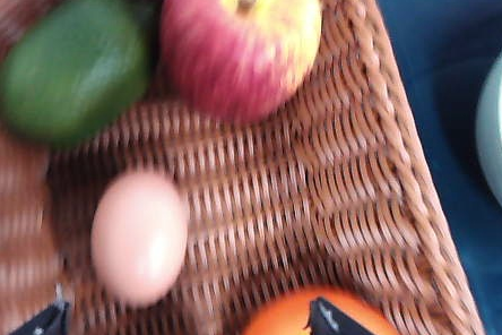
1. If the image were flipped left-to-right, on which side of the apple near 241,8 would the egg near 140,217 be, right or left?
right
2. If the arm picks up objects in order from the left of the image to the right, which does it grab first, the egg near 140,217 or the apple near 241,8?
the egg
